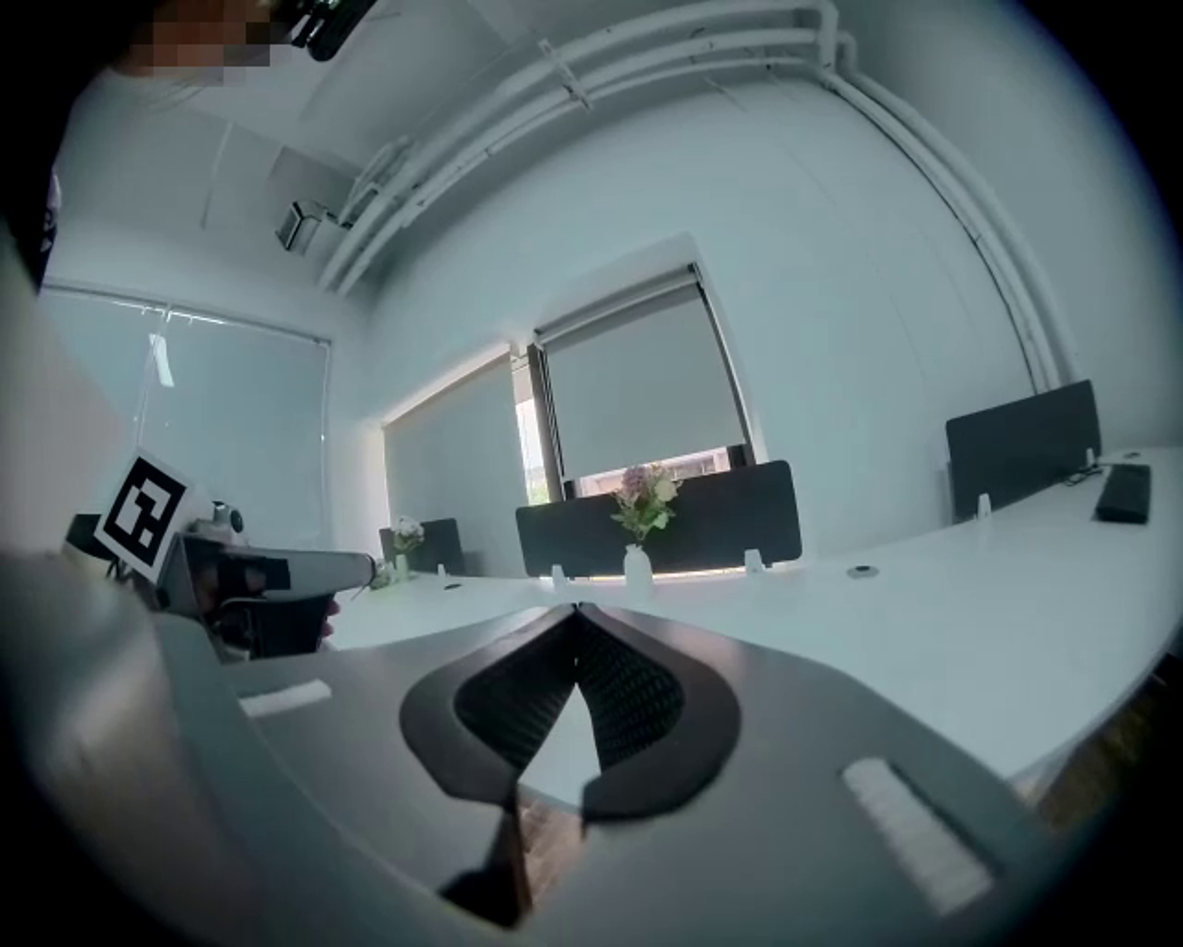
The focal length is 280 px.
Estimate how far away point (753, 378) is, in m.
0.65
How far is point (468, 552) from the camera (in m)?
1.27
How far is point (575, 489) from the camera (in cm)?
115.7
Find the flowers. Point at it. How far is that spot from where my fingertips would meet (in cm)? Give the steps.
Where the fingertips would meet: at (573, 601), depth ~ 10.7 cm
Flowers: at (642, 502), depth ~ 57.3 cm
Forward = object depth - fingertip depth = 57.3 - 10.7 = 46.6 cm
Right of the fingertips ~ 11.5 cm
Down from the fingertips ~ 1.5 cm
Total distance = sqrt(forward**2 + right**2 + down**2) = sqrt(46.6**2 + 11.5**2 + 1.5**2) = 48.0 cm
